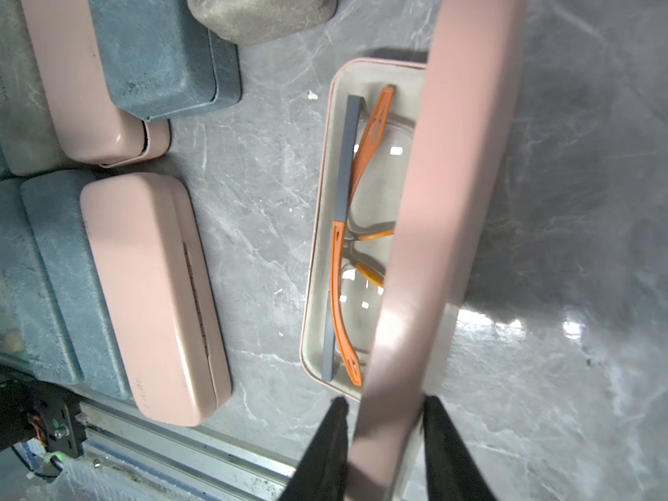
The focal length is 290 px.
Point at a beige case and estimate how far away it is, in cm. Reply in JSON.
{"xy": [137, 208], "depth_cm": 17.8}
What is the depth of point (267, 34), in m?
0.15
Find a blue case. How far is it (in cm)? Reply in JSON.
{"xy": [171, 66], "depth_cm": 14.2}
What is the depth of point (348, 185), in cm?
14.6
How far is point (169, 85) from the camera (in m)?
0.14
